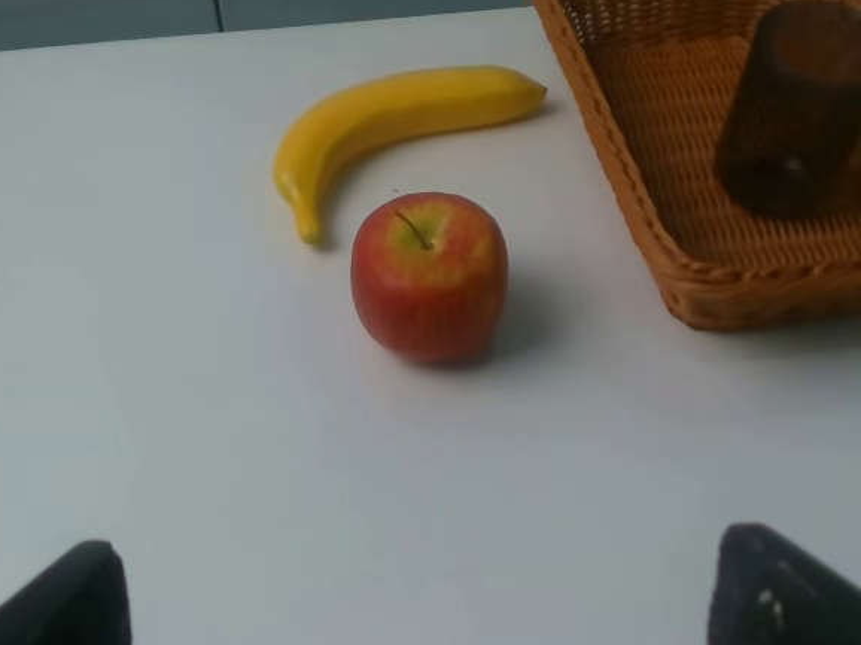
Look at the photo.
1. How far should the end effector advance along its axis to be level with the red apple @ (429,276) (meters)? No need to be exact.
Roughly 0.29 meters.
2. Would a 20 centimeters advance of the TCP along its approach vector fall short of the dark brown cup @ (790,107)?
Yes.
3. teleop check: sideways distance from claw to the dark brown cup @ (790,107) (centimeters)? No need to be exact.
That's 19 centimeters to the right.
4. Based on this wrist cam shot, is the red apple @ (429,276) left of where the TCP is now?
No.
